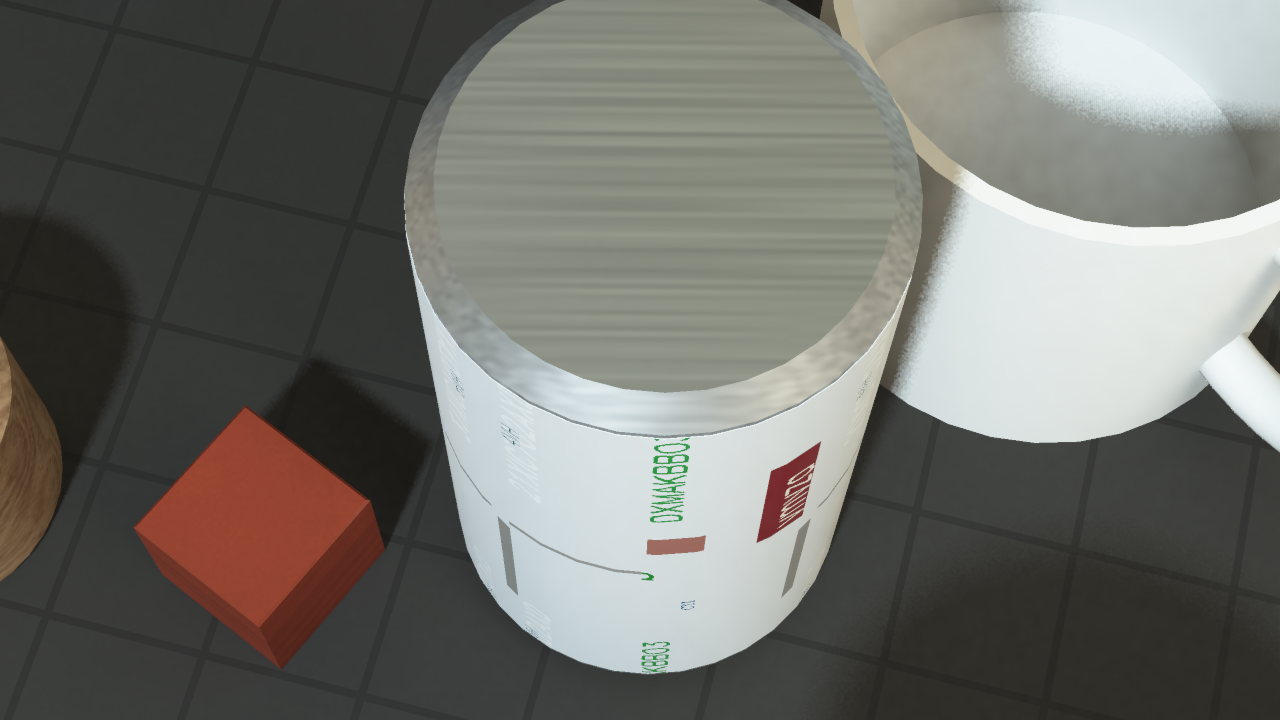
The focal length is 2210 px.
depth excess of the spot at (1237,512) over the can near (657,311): 4.7 inches.
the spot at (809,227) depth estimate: 10.8 inches.
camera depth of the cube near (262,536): 14.1 inches.
